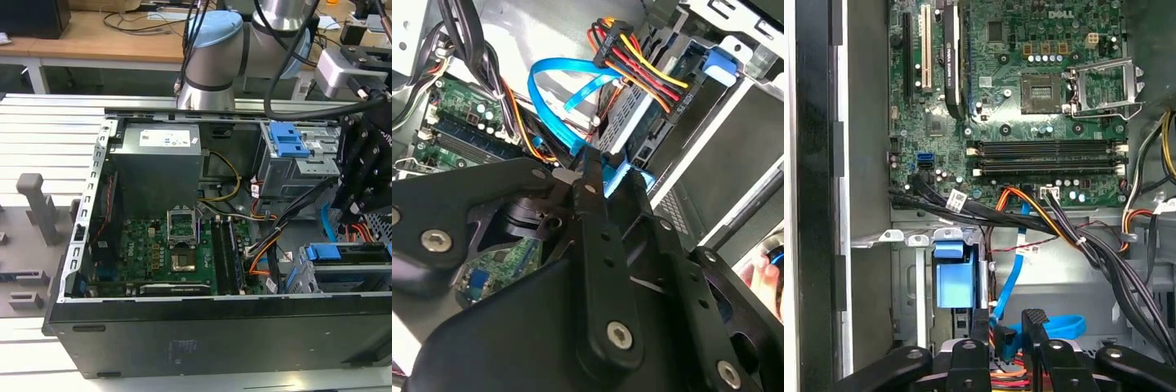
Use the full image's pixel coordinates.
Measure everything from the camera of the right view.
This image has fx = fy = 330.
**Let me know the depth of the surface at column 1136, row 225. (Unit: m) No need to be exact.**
Depth: 0.31 m.

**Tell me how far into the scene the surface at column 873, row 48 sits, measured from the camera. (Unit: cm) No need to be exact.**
It's about 29 cm away.

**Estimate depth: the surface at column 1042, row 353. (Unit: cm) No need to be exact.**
Somewhere near 11 cm.

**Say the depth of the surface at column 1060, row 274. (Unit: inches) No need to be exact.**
About 14 in from the camera.

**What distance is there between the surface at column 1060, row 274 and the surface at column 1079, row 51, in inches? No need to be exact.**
Looks like 9 in.

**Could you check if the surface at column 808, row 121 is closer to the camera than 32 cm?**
yes

